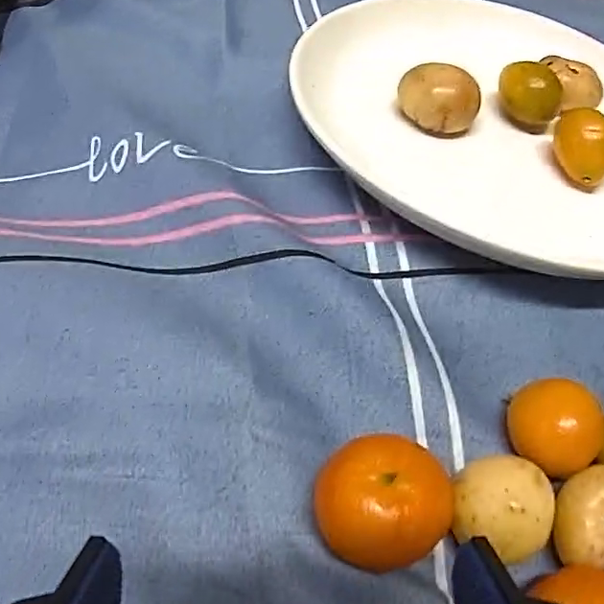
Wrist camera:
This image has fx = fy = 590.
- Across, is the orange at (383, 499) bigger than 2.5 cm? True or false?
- True
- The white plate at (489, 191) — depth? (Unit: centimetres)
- The white plate at (489, 191) sits about 27.1 cm away.
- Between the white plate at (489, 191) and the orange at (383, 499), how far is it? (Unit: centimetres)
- Just about 18.1 cm.
